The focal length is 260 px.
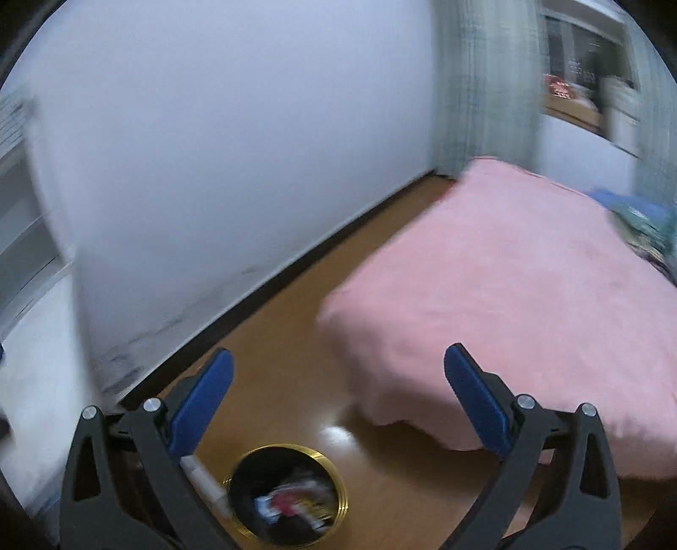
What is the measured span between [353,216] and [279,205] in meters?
0.610

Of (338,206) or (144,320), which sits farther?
(338,206)

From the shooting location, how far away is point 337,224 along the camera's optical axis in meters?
1.390

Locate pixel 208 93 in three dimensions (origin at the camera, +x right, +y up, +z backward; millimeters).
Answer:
(-382, 553, -548)

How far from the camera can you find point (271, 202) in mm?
960

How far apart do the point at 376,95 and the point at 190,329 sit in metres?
1.487

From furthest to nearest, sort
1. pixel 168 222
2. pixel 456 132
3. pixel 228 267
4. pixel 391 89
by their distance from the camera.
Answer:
pixel 456 132 → pixel 391 89 → pixel 228 267 → pixel 168 222

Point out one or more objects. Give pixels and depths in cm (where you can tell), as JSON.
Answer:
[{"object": "white wall", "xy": [234, 147], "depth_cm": 72.1}, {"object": "pink cover", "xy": [529, 296]}]

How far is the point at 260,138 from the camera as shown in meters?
0.783

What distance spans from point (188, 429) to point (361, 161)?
1.470m

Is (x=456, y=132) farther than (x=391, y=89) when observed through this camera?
Yes

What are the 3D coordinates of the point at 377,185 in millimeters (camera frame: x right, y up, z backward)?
(256, 612, -1576)

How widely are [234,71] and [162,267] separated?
665 mm

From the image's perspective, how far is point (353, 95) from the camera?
105.4 centimetres

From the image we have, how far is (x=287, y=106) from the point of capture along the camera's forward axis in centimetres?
80.2

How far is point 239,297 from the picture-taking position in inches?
39.59

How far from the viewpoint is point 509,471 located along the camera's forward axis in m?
0.037

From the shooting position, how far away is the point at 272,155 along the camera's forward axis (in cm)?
86.2
